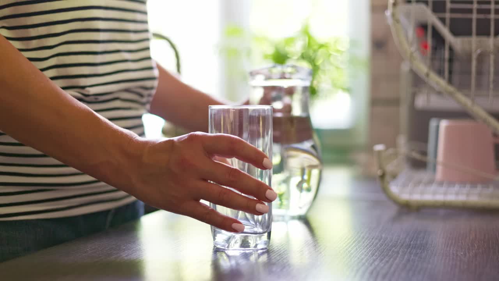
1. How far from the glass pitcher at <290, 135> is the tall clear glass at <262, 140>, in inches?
About 8.2 inches.
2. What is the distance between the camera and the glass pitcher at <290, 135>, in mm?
About 1137 millimetres.
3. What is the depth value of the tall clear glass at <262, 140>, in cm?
About 93.3 centimetres.
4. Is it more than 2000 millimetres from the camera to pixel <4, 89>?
No.
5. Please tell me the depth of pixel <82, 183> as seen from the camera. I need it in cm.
About 118.8 centimetres.
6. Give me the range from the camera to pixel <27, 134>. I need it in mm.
About 962 millimetres.
